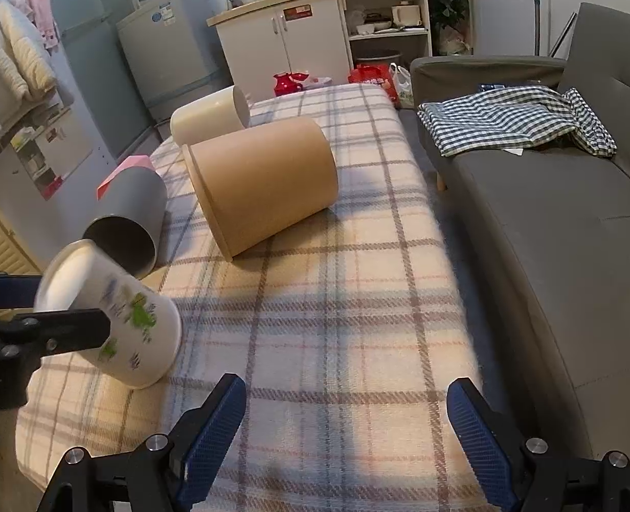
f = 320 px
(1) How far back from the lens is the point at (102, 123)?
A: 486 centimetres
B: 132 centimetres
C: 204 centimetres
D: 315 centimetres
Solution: B
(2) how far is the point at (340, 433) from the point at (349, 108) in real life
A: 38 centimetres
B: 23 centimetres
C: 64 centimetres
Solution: A
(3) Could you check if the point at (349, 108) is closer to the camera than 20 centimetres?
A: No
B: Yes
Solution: A
